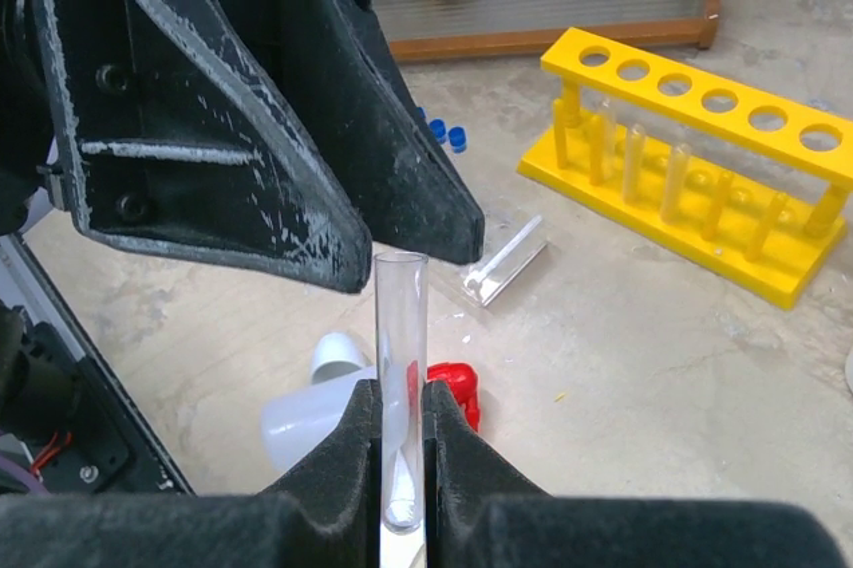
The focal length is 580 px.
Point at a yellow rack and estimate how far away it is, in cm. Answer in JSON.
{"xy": [757, 235], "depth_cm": 37.8}
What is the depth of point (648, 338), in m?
0.408
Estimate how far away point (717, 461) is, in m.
0.361
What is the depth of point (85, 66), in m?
0.130
